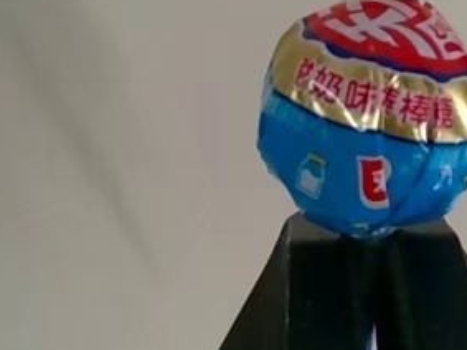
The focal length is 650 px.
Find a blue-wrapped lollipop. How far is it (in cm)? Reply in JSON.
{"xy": [383, 113], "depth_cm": 7.5}
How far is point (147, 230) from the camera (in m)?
0.172
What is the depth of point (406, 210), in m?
0.078
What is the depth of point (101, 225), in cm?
17.2
